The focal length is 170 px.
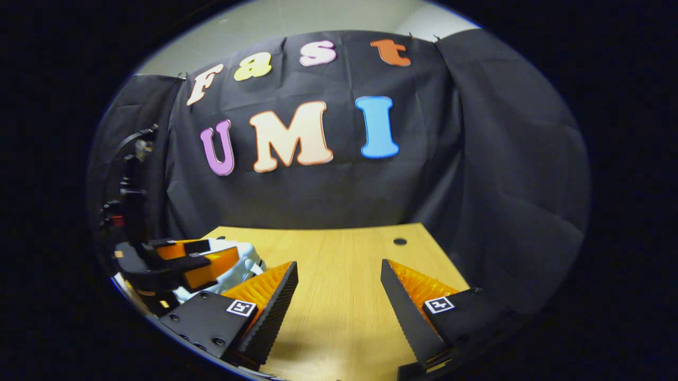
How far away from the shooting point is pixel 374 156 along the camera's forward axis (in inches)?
29.36

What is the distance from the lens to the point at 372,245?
64.4 centimetres

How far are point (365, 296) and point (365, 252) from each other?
0.749 ft

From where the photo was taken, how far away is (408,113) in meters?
0.70

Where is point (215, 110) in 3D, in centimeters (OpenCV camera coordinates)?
(-73.0, -56.7, 67.7)

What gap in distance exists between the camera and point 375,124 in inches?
27.88

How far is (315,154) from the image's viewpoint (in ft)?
2.44

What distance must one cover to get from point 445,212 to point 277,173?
2.979 ft

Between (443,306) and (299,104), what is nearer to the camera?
(443,306)

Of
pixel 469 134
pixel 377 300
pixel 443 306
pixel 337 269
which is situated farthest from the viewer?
pixel 469 134

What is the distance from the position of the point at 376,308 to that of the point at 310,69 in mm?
1162

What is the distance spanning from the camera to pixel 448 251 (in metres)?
0.86

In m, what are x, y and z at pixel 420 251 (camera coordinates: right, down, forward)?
(0.303, 0.241, 0.556)

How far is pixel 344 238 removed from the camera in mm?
715

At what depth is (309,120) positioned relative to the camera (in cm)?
70.9

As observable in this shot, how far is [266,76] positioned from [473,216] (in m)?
1.42

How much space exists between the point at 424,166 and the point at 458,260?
67.8cm

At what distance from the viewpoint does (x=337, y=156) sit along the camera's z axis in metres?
0.75

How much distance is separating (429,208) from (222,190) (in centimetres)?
113.0

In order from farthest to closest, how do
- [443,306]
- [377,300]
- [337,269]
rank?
[337,269] → [377,300] → [443,306]

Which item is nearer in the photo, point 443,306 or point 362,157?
point 443,306

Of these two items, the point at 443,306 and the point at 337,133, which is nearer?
the point at 443,306

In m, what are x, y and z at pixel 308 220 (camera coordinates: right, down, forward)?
(-0.158, 0.147, 0.832)
